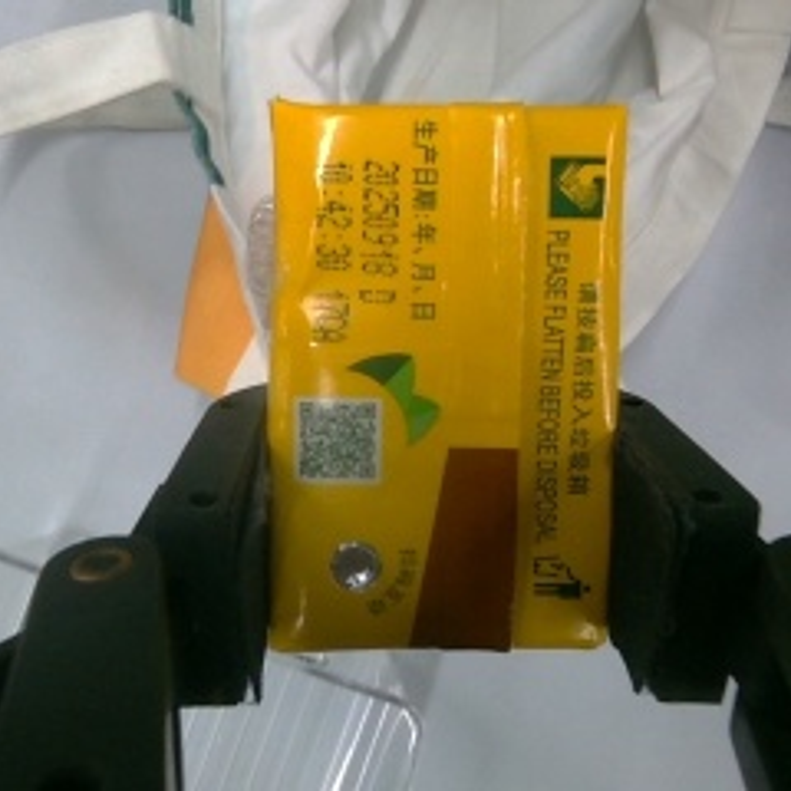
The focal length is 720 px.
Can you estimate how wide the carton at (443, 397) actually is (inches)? About 1.6 in
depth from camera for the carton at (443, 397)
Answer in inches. About 3.4 in
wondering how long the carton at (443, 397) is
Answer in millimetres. About 65 mm
